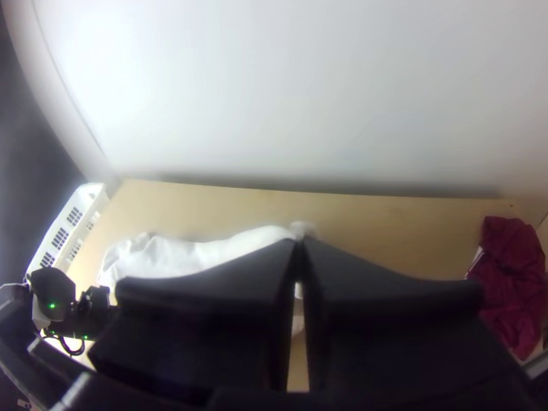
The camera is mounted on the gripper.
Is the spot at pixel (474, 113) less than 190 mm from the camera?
no

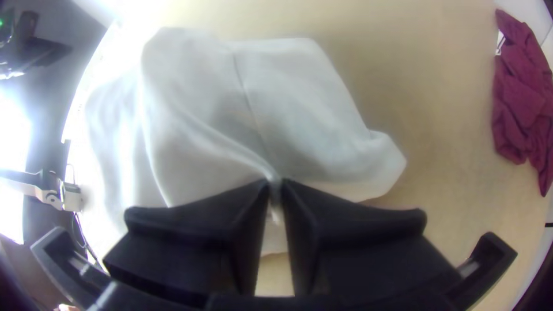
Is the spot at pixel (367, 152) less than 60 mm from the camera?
no

